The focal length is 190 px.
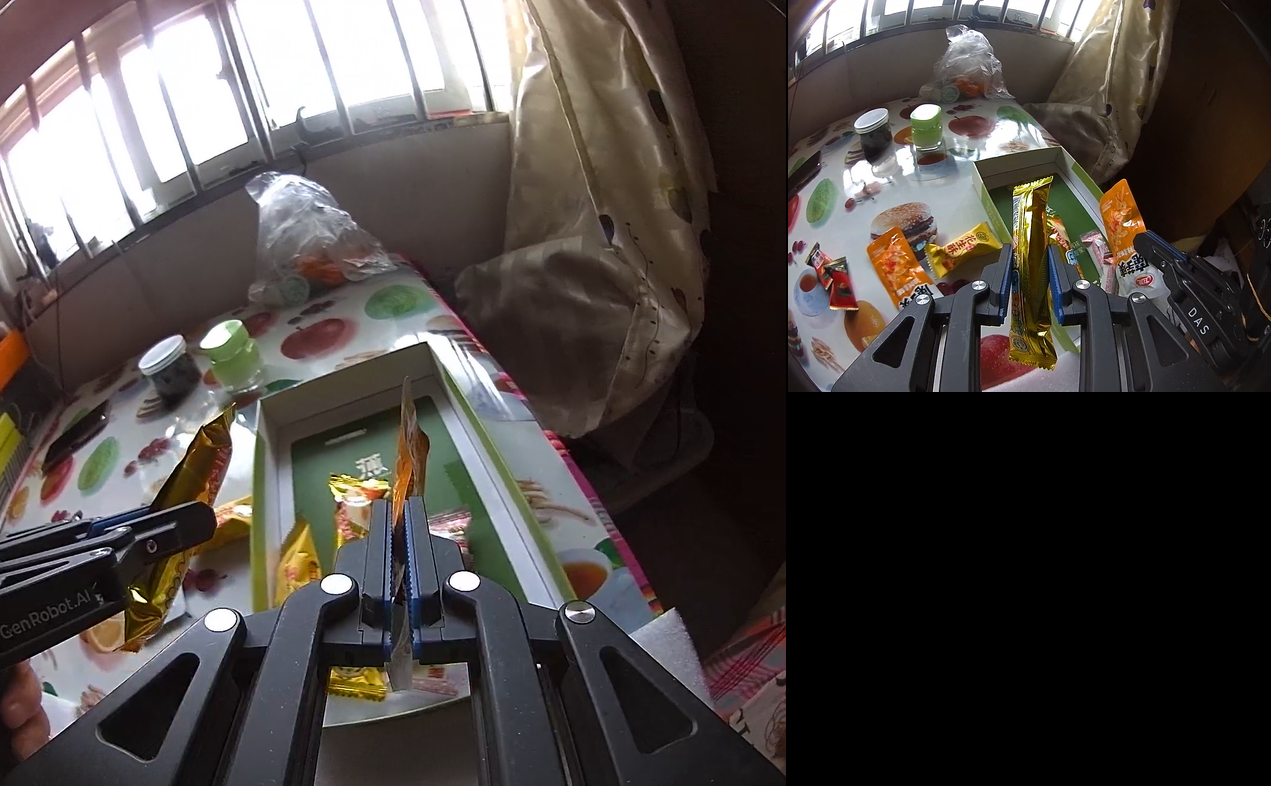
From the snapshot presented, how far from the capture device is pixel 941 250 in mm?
165

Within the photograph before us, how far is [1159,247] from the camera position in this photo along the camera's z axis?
119 mm

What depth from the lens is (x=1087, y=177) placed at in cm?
25.8

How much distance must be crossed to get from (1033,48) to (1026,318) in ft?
2.29

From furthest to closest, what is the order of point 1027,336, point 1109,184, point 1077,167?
1. point 1109,184
2. point 1077,167
3. point 1027,336

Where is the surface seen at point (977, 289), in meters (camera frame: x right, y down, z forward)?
(-0.023, 0.039, 0.075)

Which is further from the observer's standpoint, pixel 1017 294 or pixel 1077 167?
pixel 1077 167

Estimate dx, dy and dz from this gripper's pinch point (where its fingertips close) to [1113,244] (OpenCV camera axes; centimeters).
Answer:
(8.5, 0.6, 3.7)

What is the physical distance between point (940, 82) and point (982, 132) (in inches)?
7.80

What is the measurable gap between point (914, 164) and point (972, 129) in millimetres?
136

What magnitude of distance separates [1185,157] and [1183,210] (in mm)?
241

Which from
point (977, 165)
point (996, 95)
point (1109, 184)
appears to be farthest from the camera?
point (1109, 184)

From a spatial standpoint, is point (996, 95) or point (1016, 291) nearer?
point (1016, 291)

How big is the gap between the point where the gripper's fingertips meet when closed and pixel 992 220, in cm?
9.3

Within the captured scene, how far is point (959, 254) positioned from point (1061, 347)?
5.71 inches

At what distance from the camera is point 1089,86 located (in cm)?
56.8

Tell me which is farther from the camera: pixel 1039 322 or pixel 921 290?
pixel 921 290

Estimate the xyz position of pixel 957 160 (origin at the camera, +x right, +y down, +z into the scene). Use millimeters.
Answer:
(-110, -66, 269)

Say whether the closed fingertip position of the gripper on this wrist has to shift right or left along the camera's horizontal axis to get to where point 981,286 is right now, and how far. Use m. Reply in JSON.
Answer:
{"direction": "left", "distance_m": 0.021}

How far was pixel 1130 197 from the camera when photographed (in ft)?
0.52

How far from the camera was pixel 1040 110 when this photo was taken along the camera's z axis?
595 mm

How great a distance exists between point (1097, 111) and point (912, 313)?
68.7 cm

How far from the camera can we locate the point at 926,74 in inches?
14.87

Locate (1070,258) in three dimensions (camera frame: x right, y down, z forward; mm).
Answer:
(45, 59, 187)

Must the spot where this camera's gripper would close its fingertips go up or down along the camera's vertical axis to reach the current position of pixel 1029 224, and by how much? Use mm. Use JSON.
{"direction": "up", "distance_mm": 22}

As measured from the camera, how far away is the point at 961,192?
0.24m

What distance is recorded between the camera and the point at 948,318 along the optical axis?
62 millimetres
